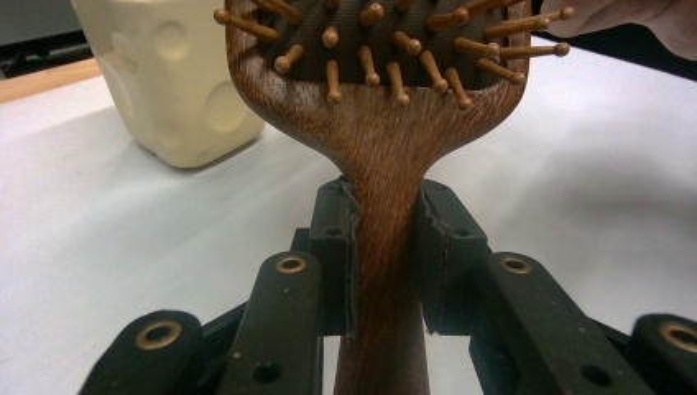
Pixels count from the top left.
Camera-wise, the spot at (17, 84) or the brush handle at (382, 247), which is closer?
brush handle at (382, 247)

Give me the range from the camera to the spot at (308, 310). (Unit: cm) Digits only.
5.8

I'd like the distance from the camera to the spot at (456, 176). (Unit: cm) Digits only.
26.0

In three-dimensional space, how far apart are the spot at (27, 195) and the spot at (83, 20)? (Unit: cm) Digits only.
11.3

Estimate the distance between the camera and the spot at (120, 106). (Unit: cm) Digits only.
23.8

Does the spot at (83, 20) appear closer to the camera than the spot at (385, 254) in this picture? Yes or no?
No

What distance separates the spot at (17, 84) from the brush handle at (382, 247)? (Unit: cm) Digits only.
46.0

